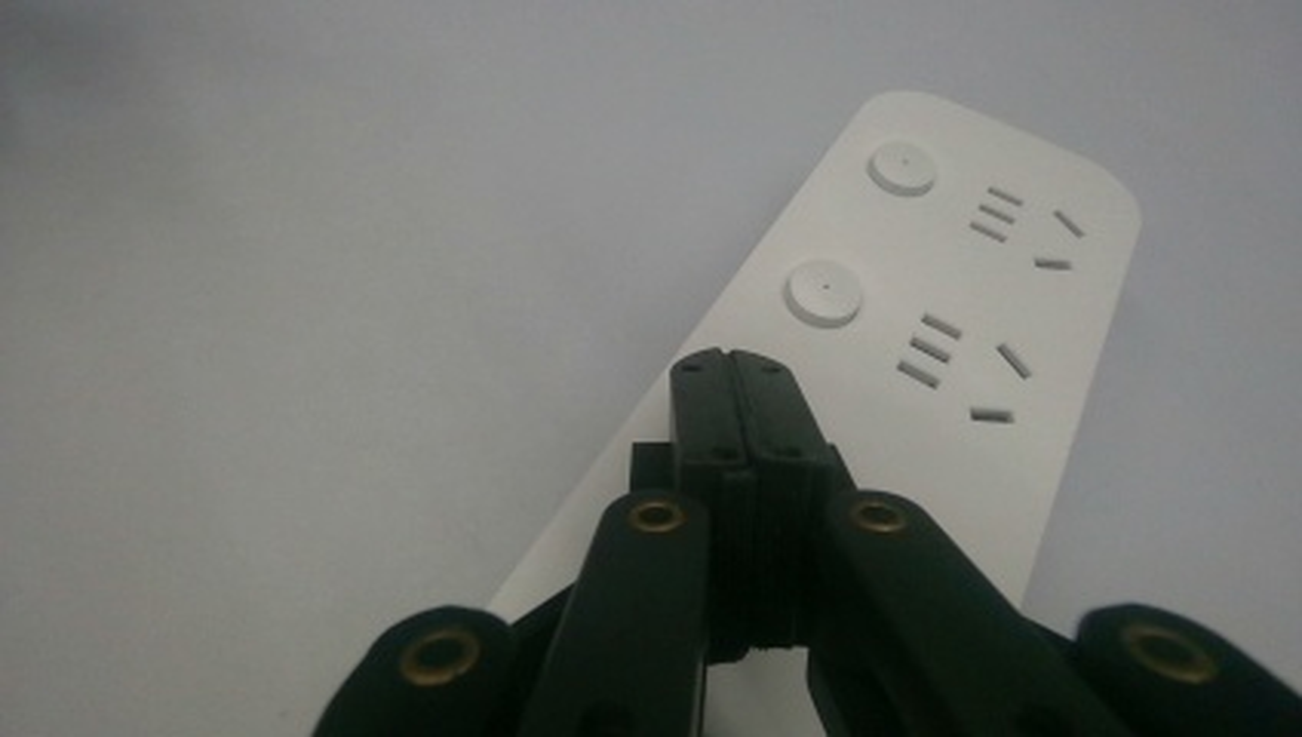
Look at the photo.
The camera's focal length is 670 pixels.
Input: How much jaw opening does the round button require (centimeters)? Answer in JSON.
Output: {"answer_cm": 1.5}
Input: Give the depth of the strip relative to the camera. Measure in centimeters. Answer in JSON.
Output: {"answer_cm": 12.8}
